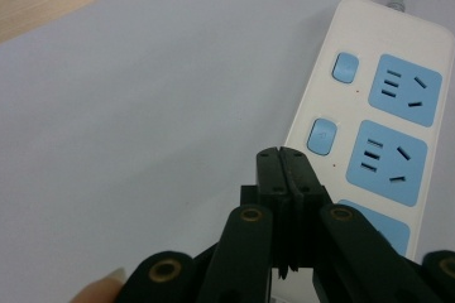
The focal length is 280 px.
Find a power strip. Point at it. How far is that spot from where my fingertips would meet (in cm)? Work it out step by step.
Where the fingertips would meet: pixel (280, 169), depth ≈ 11.4 cm
Power strip: pixel (365, 129), depth ≈ 13.5 cm
Ahead = object depth - fingertip depth = 13.5 - 11.4 = 2.1 cm
Right of the fingertips ≈ 4.4 cm
Down from the fingertips ≈ -1.8 cm
Straight-line distance = √(ahead² + right² + down²) = √(2.1² + 4.4² + (-1.8)²) = 5.2 cm
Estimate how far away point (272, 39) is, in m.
0.186
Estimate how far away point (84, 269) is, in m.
0.140
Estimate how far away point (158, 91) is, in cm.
17.0
